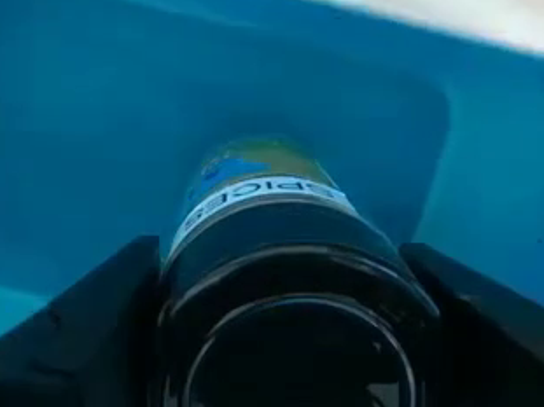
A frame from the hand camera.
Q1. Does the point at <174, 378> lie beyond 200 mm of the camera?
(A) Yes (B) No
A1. (B)

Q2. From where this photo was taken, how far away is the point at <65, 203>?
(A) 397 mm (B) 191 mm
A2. (B)

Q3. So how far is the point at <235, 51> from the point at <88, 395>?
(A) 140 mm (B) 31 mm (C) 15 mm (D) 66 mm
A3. (A)

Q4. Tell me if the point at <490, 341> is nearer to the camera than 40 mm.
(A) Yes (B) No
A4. (B)

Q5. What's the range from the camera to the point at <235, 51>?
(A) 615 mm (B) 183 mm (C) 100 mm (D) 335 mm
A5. (B)

